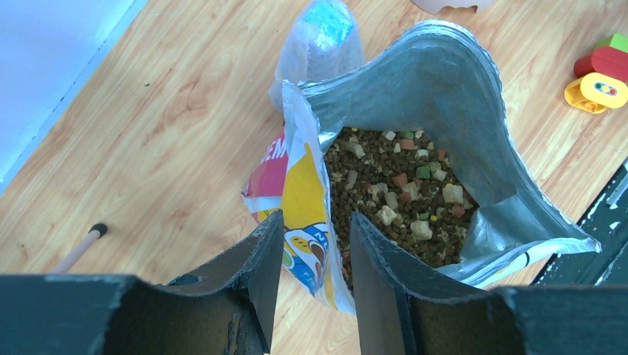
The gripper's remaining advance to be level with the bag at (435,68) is 14 cm.
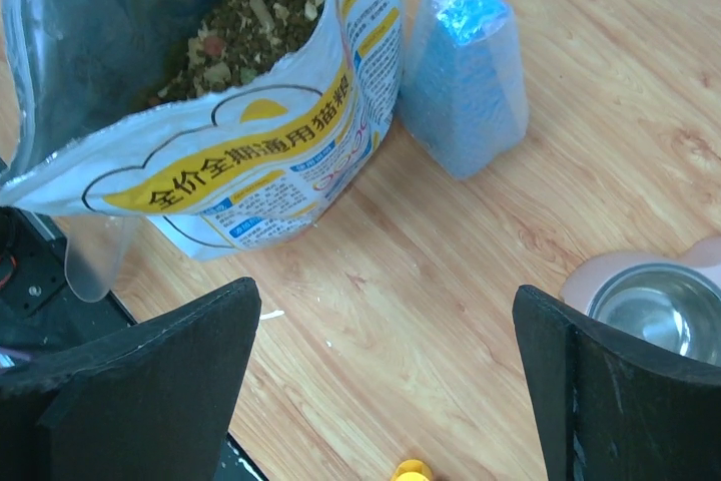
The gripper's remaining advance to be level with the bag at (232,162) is 11 cm.
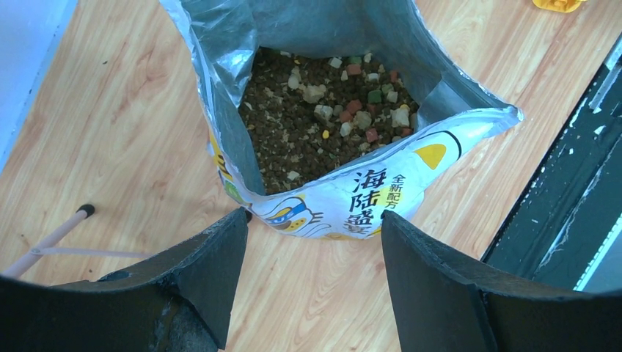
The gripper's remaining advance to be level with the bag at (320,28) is 20 cm.
